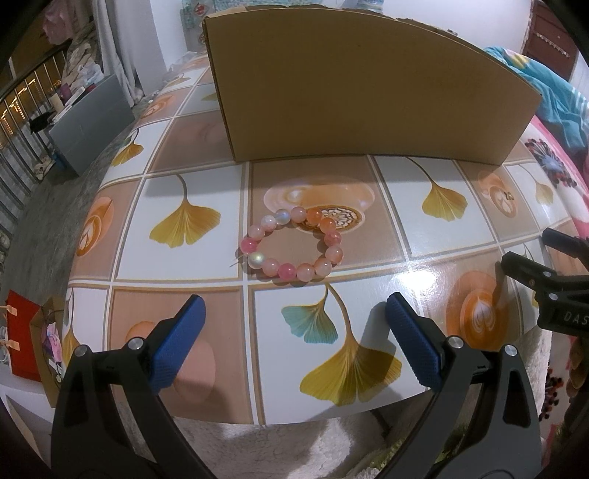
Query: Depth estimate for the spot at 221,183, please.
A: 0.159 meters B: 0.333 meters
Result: A
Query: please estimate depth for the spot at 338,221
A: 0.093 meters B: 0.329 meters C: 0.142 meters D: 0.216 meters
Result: C
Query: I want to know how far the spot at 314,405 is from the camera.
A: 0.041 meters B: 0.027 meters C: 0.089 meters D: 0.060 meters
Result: C
